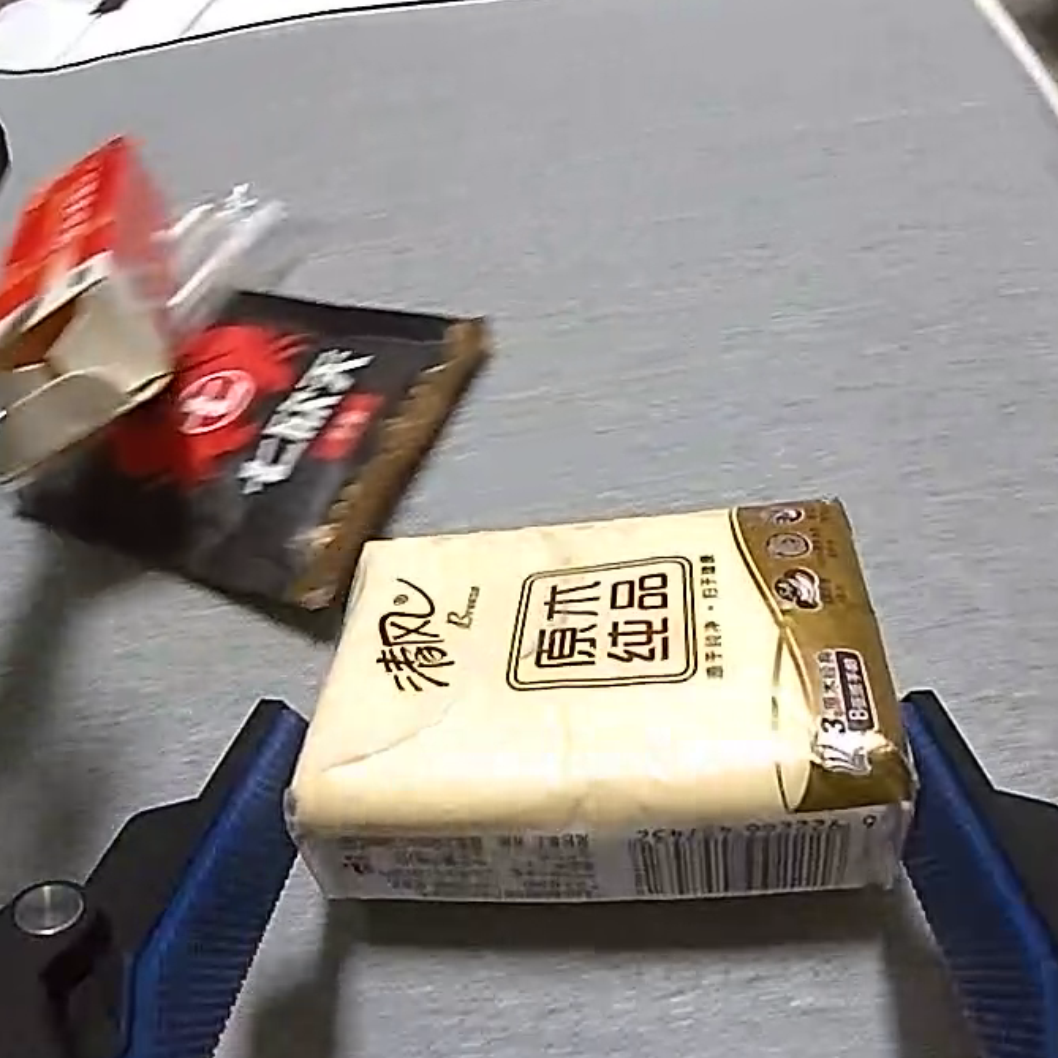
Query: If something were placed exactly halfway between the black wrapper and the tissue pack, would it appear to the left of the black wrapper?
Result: no
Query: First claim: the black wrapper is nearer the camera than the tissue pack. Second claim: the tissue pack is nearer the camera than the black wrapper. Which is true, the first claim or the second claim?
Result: the second claim
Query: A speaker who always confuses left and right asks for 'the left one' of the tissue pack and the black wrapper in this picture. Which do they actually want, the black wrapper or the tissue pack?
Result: the tissue pack
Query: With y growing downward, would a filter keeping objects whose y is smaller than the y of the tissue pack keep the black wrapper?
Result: yes
